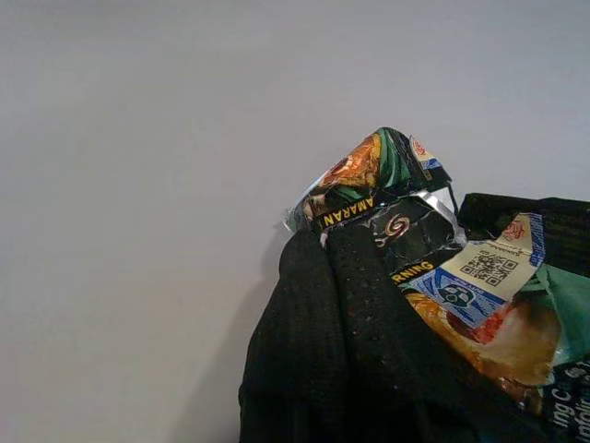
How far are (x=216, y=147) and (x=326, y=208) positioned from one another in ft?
0.270

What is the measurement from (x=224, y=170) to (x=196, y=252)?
4.4cm

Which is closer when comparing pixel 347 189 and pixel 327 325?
pixel 327 325

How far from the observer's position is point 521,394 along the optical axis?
7.2 cm

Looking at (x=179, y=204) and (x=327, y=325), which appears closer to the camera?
(x=327, y=325)

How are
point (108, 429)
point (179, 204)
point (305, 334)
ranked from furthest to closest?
1. point (179, 204)
2. point (108, 429)
3. point (305, 334)

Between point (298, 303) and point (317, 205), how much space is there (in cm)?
5.0

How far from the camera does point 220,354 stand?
0.364ft

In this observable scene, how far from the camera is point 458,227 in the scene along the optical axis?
11.6 centimetres

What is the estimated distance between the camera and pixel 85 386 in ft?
0.343

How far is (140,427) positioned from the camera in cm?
9.8

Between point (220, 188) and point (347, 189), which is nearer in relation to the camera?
point (347, 189)

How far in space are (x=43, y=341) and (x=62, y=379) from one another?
0.048ft

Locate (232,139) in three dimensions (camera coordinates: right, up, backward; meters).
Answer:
(-0.030, 0.038, -0.178)

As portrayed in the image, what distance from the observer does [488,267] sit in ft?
0.323

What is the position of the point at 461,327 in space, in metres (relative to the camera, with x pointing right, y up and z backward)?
(0.036, -0.023, -0.081)

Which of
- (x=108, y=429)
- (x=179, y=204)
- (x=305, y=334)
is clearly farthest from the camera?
(x=179, y=204)

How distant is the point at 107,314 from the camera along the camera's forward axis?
11.8 centimetres

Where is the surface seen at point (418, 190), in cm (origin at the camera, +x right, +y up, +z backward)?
(3.9, 1.0, -12.2)

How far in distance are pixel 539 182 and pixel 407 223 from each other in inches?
3.50

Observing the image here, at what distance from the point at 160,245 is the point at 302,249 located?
71mm

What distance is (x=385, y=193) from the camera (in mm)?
118

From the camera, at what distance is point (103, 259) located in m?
0.132
